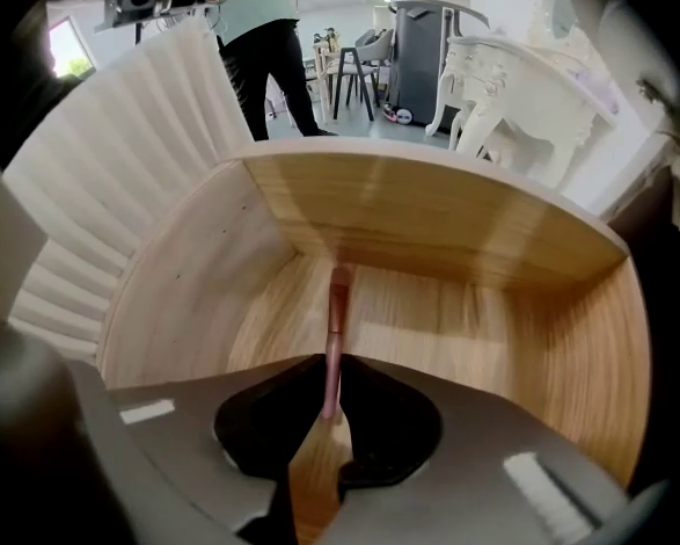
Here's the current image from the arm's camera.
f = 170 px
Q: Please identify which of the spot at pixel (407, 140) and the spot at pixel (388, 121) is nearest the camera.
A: spot at pixel (407, 140)
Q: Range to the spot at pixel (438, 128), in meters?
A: 1.18
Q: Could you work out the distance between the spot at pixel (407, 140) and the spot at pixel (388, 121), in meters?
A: 0.42
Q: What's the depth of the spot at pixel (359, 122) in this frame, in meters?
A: 1.30
